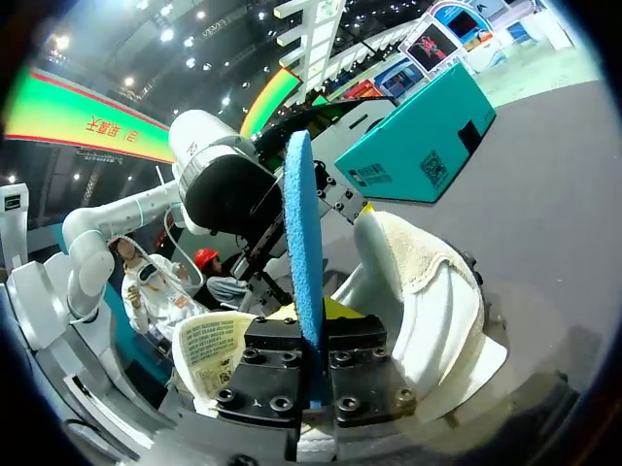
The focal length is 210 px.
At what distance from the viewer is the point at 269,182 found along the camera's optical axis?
18.1 centimetres

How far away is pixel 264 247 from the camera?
191 millimetres

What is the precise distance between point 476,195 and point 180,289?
1.47 meters

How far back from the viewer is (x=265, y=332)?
0.251ft

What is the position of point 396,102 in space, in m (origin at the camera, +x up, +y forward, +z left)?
(1.762, 2.461, -1.167)

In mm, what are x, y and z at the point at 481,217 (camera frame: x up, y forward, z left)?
(6, 171, -180)

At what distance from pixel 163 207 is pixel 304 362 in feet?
2.14

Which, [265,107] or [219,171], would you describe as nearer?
[219,171]

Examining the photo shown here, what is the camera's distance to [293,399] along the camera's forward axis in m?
0.05

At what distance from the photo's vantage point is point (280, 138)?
2.58m

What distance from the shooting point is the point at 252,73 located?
5.28 m

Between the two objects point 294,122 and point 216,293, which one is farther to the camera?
point 294,122

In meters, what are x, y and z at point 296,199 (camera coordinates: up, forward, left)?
(0.009, 0.076, 0.007)

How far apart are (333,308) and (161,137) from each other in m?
6.70

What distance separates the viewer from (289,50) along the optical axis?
5.31 meters

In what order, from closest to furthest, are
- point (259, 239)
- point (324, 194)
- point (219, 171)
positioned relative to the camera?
1. point (219, 171)
2. point (324, 194)
3. point (259, 239)

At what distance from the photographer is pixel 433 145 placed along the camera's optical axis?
261 mm

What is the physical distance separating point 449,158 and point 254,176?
0.29m

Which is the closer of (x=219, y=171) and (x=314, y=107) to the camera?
(x=219, y=171)

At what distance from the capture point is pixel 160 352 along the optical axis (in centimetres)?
132.7

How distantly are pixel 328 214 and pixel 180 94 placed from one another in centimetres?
627.5

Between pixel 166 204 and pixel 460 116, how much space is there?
0.77m

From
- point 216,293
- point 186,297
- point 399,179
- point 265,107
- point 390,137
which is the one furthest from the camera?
point 265,107
